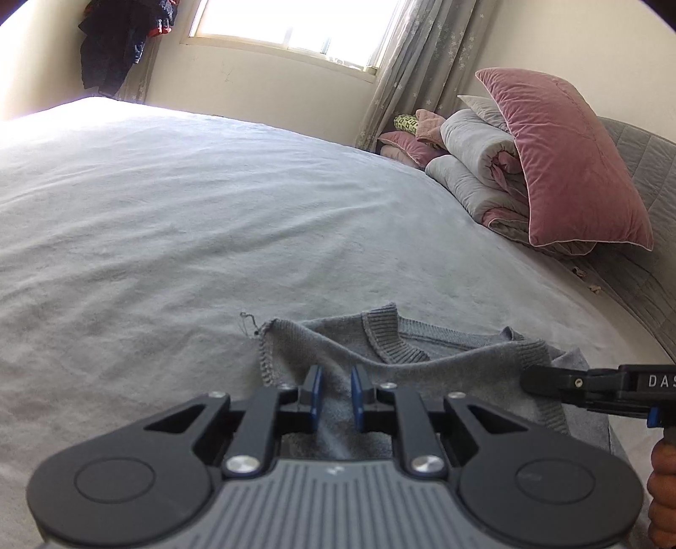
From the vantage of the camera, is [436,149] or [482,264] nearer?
[482,264]

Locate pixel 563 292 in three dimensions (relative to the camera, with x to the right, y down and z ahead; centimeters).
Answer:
(46.6, -0.9, 52.4)

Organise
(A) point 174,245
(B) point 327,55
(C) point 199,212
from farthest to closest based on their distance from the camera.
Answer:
(B) point 327,55 > (C) point 199,212 > (A) point 174,245

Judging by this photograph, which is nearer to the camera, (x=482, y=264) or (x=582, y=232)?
(x=482, y=264)

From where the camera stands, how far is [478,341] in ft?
0.869

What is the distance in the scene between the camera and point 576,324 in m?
0.407

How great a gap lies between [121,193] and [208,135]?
0.451 meters

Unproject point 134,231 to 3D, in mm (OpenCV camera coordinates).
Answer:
(-176, -58, 232)

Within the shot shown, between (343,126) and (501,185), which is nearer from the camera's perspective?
(501,185)

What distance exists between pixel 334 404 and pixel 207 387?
6.7 cm

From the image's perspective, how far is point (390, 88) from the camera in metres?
1.751

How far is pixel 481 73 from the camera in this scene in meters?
0.752

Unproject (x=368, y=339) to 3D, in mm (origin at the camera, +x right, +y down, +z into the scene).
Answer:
(23, 29, 215)

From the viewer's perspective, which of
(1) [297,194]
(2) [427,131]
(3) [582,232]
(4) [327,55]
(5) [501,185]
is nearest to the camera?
(1) [297,194]

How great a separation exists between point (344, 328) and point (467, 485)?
0.532ft

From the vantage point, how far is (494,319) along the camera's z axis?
0.321 metres

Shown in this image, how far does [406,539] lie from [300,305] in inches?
7.69

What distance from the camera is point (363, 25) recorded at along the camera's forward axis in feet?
5.604

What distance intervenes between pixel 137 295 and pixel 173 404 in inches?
3.42

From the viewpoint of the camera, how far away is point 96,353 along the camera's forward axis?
133 mm

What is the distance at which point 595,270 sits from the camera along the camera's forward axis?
2.543 feet

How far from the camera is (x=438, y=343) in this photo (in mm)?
240

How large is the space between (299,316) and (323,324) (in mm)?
22
